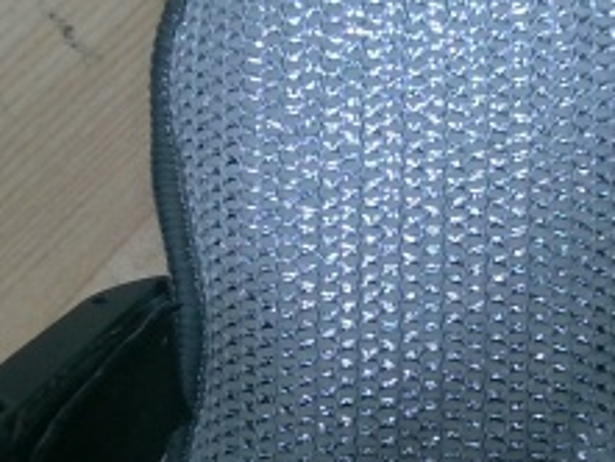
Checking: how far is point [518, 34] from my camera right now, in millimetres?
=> 79mm
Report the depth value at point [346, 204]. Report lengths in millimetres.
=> 80mm
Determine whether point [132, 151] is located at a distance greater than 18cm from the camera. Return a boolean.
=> false
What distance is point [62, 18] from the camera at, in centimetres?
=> 14.4cm
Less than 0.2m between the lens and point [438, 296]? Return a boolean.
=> true
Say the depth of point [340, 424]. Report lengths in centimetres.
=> 7.9cm
